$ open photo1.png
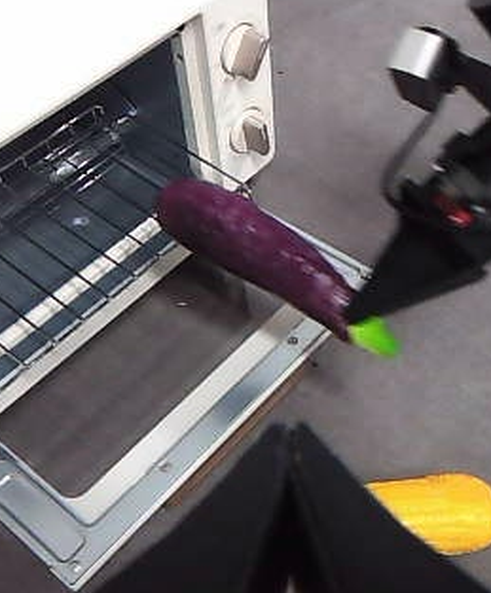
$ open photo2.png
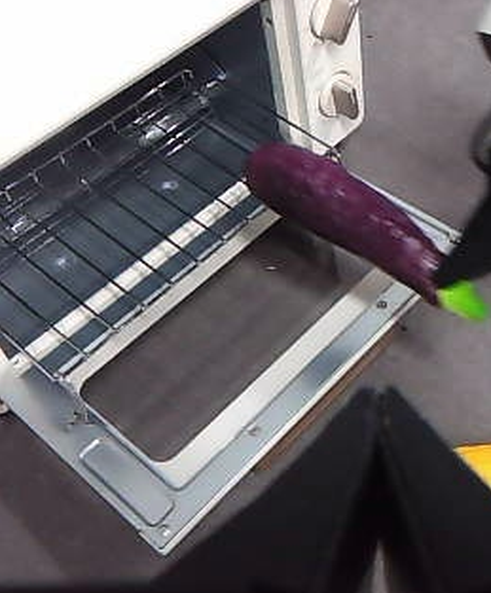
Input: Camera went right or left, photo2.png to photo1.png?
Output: right
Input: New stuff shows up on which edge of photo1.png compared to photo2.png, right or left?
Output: right
